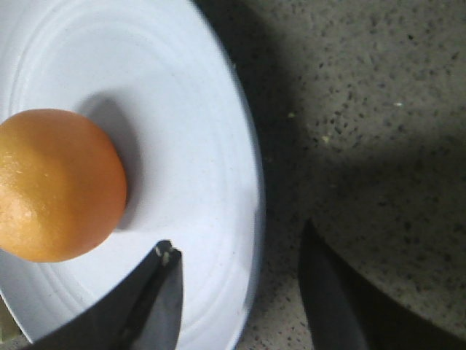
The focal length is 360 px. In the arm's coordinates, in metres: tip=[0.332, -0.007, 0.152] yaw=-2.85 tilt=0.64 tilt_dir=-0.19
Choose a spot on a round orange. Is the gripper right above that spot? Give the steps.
Round orange: pixel (63, 180)
Going straight down, the gripper lands at: (255, 256)
Error right in the image ≈ -0.082 m
Error up in the image ≈ 0.025 m
Image right, in the arm's axes = (cos(yaw), sin(yaw)) = (cos(-2.85), sin(-2.85)) = (-0.958, -0.287)
Image up, in the arm's axes = (-sin(yaw), cos(yaw)) = (0.287, -0.958)
Move = error right × image right + error up × image up = -0.082 × (-0.958, -0.287) + 0.025 × (0.287, -0.958) = (0.086, 0.000) m
New position = tip + move = (0.332, -0.007) + (0.086, 0.000) = (0.418, -0.007) m
Distance to move = √(0.086² + 0.000²) = 0.086 m
Lined up (within 0.02 m)? 0.086 ≥ 0.02, so no
